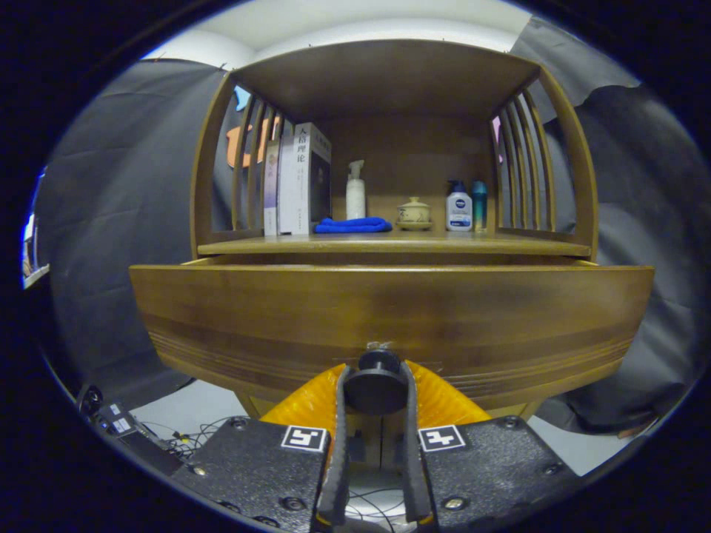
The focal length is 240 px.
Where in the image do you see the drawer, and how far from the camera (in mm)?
(387, 311), 132 mm

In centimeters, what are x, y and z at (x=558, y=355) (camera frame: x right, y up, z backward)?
(15.4, -8.0, -12.0)

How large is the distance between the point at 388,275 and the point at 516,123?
0.494m

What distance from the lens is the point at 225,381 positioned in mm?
165

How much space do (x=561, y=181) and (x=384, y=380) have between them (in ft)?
3.330

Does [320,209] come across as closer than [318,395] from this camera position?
No

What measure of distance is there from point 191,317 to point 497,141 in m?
0.672

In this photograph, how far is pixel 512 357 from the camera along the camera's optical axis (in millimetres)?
126

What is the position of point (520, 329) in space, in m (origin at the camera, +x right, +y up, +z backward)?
(0.105, -0.047, -0.122)

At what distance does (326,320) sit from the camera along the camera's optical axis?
0.455 feet

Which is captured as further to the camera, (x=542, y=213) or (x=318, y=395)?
(x=542, y=213)

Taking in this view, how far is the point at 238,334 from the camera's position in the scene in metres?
0.151

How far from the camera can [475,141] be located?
46.9 cm

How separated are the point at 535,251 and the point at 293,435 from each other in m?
0.278

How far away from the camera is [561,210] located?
24.11 inches

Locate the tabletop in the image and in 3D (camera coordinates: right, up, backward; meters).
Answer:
[387, 243], at (0.032, 0.027, -0.235)

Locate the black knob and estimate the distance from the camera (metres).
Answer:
[373, 385], 0.101 metres

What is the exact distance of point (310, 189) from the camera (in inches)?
17.01

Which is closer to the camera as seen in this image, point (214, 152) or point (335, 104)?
point (214, 152)

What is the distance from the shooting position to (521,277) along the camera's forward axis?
0.116 metres
